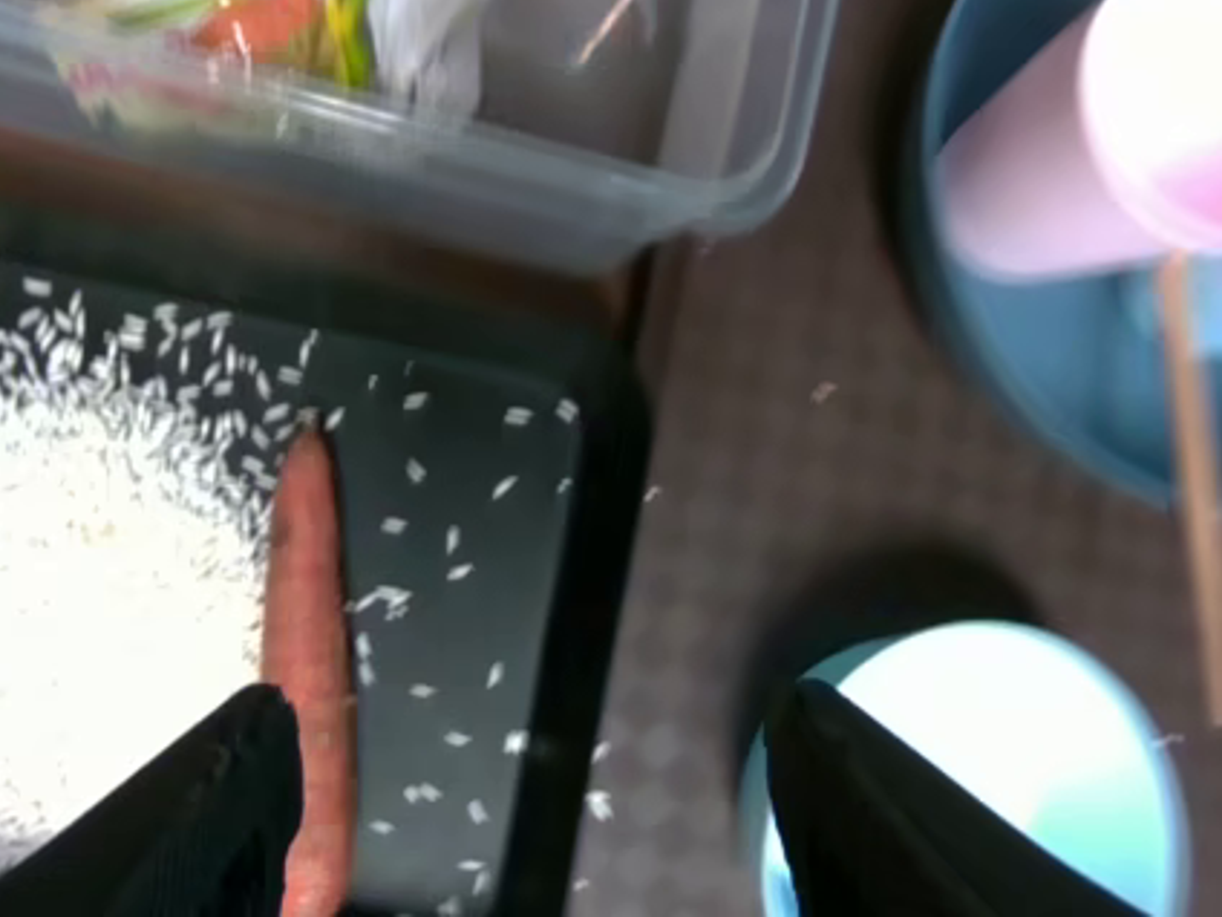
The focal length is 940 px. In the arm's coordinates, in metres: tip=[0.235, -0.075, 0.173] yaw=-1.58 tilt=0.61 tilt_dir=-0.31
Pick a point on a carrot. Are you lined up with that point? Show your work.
Carrot: at (304, 615)
Spot straight below the gripper: (390, 590)
Offset right in the picture ≈ -0.024 m
Offset up in the picture ≈ -0.005 m
Picture right, in the arm's axes = (cos(yaw), sin(yaw)) = (cos(-1.58), sin(-1.58)) = (-0.009, -1.000)
Picture up, in the arm's axes = (-sin(yaw), cos(yaw)) = (1.000, -0.009)
Move = offset right × picture right + offset up × picture up = -0.024 × (-0.009, -1.000) + (-0.005) × (1.000, -0.009) = (-0.005, 0.024) m
Target = tip + move = (0.235, -0.075) + (-0.005, 0.024) = (0.230, -0.051) m
Length of the move = √((-0.005)² + 0.024²) = 0.025 m
Lined up (within 0.02 m)? 0.025 ≥ 0.02, so no
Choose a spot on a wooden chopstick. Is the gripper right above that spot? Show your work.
Wooden chopstick: at (1194, 422)
Spot straight below the gripper: (390, 590)
Offset right in the picture ≈ 0.222 m
Offset up in the picture ≈ 0.050 m
Picture right, in the arm's axes = (cos(yaw), sin(yaw)) = (cos(-1.58), sin(-1.58)) = (-0.009, -1.000)
Picture up, in the arm's axes = (-sin(yaw), cos(yaw)) = (1.000, -0.009)
Move = offset right × picture right + offset up × picture up = 0.222 × (-0.009, -1.000) + 0.050 × (1.000, -0.009) = (0.048, -0.222) m
Target = tip + move = (0.235, -0.075) + (0.048, -0.222) = (0.283, -0.297) m
Length of the move = √(0.048² + (-0.222)²) = 0.227 m
Lined up (within 0.02 m)? 0.227 ≥ 0.02, so no
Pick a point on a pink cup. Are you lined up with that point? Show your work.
Pink cup: at (1157, 142)
Spot straight below the gripper: (390, 590)
Offset right in the picture ≈ 0.207 m
Offset up in the picture ≈ 0.129 m
Picture right, in the arm's axes = (cos(yaw), sin(yaw)) = (cos(-1.58), sin(-1.58)) = (-0.009, -1.000)
Picture up, in the arm's axes = (-sin(yaw), cos(yaw)) = (1.000, -0.009)
Move = offset right × picture right + offset up × picture up = 0.207 × (-0.009, -1.000) + 0.129 × (1.000, -0.009) = (0.127, -0.208) m
Target = tip + move = (0.235, -0.075) + (0.127, -0.208) = (0.362, -0.283) m
Length of the move = √(0.127² + (-0.208)²) = 0.244 m
Lined up (within 0.02 m)? 0.244 ≥ 0.02, so no
